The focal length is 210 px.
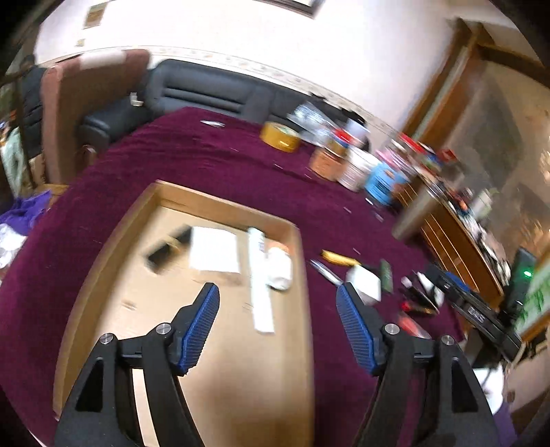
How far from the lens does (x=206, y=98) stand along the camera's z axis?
1.191 m

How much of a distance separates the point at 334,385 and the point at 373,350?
0.184 m

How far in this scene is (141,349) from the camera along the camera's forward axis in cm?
6.1

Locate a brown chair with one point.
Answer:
(85, 100)

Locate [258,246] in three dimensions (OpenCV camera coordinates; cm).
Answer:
(-2.3, 1.9, 27.9)

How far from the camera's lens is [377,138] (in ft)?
5.586

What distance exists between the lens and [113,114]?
818mm

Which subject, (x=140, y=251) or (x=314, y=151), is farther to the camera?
(x=314, y=151)

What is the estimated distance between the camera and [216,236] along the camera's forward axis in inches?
9.36

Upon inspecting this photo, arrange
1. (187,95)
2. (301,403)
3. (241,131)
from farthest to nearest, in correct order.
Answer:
1. (187,95)
2. (241,131)
3. (301,403)

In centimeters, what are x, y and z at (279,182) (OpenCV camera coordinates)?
(0.9, -10.7, 44.5)

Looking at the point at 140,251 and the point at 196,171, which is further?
the point at 196,171

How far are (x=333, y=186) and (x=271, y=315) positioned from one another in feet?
1.397

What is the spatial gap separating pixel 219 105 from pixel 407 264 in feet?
4.700

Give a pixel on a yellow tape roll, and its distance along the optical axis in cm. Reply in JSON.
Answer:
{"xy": [279, 137], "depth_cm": 56.4}

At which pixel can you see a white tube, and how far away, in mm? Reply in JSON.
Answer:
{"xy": [260, 274], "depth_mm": 249}

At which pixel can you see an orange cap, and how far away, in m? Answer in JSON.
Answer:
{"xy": [279, 245], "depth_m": 0.283}

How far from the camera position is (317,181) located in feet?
1.724

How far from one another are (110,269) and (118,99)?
1.507m

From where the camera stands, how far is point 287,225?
29.8 cm

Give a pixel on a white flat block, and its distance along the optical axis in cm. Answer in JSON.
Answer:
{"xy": [214, 249], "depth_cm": 22.5}

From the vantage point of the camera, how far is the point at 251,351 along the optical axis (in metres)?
0.187

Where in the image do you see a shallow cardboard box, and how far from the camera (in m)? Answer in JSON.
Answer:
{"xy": [227, 209], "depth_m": 0.279}
